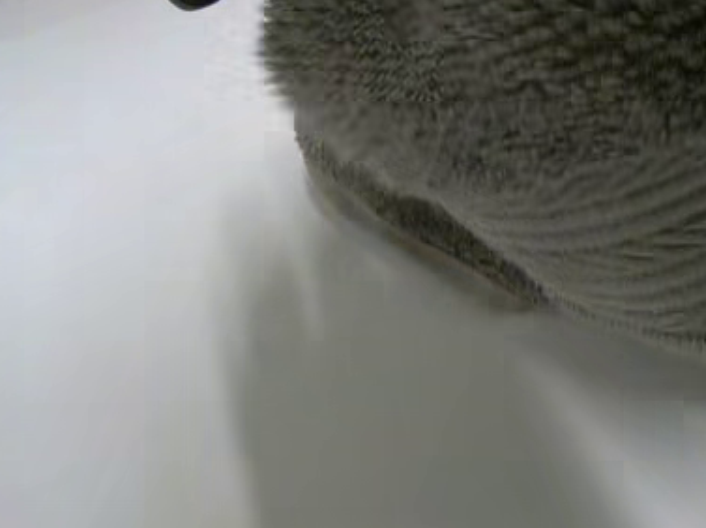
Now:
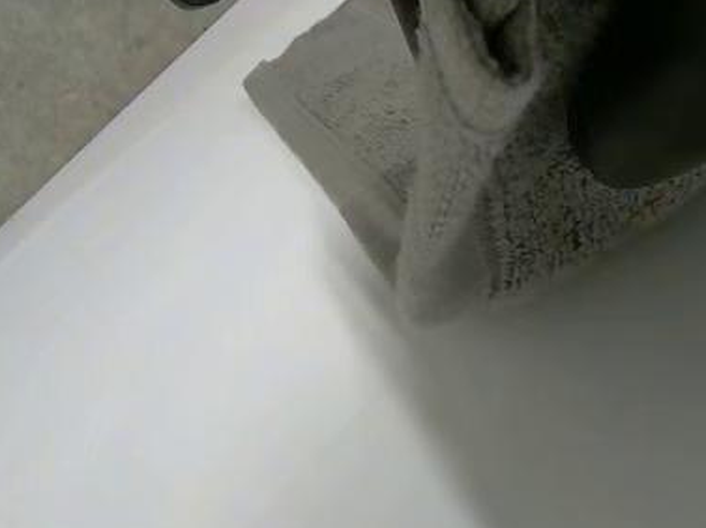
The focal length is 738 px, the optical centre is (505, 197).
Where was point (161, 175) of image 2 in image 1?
[43, 75]
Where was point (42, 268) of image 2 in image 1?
out of view
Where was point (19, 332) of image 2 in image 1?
out of view
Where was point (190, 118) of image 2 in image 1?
[98, 26]
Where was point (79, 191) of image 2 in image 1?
out of view
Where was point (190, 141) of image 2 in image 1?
[86, 52]
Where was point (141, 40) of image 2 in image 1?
out of view
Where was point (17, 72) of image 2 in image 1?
out of view
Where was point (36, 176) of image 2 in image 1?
out of view
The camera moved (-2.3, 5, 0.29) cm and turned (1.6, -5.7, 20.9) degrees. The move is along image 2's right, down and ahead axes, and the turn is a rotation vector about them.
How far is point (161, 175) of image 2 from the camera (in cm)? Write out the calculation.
In image 1: (43, 75)
Lens distortion: small
Without the rotation = (43, 75) rotated by (-1.6, 5.7, -20.9) degrees = (130, 252)
Disparity in y = 252 − 175 = 77 px
Pixels from centre = 252 − 197 = 55 px
Depth = (focal length × move down − pixels from centre × move ahead) ÷ disparity = (738 × 5 − 55 × 0.29) ÷ 77 = (3690 − 15.95) ÷ 77 = 3674.05 ÷ 77 = 47.7 cm
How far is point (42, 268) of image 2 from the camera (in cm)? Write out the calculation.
In image 1: out of view, so can't triangulate
Depth by eye ≈ 48.0 cm
